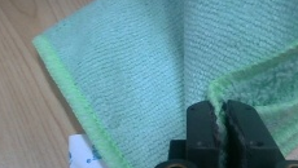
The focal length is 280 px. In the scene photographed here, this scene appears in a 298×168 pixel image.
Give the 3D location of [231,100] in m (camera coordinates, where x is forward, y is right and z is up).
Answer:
(0.093, 0.028, -0.005)

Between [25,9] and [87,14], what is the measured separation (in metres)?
0.050

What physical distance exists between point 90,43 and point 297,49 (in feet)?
0.308

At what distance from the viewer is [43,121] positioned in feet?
0.461

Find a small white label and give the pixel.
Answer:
(85, 159)

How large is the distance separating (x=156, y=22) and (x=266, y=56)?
0.220ft

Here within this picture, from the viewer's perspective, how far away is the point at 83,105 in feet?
0.392

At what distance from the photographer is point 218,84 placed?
0.100 metres

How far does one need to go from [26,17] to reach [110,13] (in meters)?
0.058

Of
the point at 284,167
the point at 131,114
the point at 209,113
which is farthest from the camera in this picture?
the point at 131,114

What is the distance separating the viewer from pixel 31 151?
0.438 feet

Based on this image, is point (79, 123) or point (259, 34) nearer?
point (259, 34)

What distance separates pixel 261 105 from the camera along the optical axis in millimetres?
98

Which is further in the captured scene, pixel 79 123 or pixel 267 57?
pixel 79 123

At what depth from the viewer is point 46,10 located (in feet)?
0.601

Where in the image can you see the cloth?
(179, 36)

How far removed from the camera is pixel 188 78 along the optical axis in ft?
0.370

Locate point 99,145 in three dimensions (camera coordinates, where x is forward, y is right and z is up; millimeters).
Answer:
(108, -18, -23)

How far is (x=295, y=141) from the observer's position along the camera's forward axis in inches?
3.55
